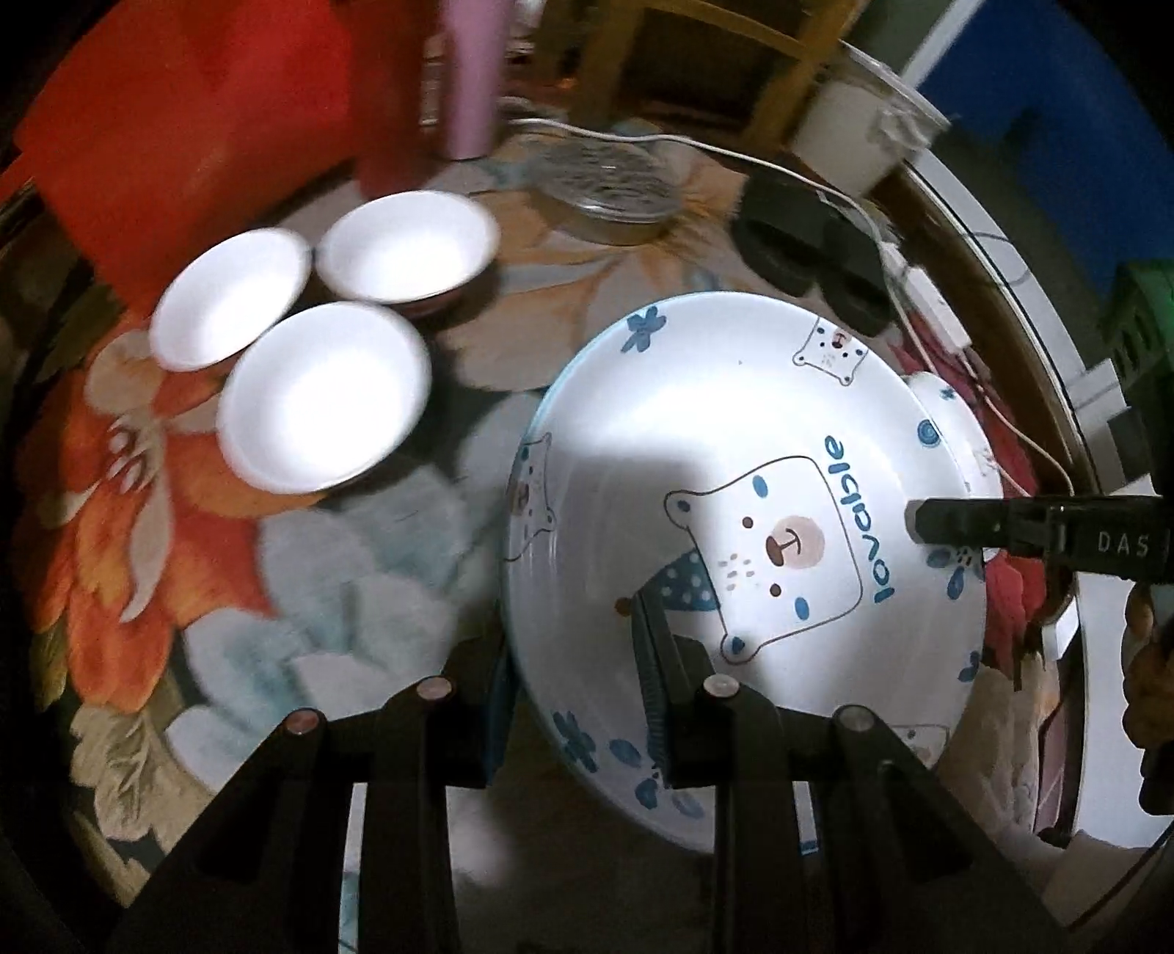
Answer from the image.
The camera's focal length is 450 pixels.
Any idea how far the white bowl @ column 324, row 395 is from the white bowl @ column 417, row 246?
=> 12.8 centimetres
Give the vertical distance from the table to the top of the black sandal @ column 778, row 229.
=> 5.6 centimetres
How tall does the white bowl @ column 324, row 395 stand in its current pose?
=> 4.7 centimetres
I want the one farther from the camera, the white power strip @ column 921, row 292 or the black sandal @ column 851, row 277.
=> The white power strip
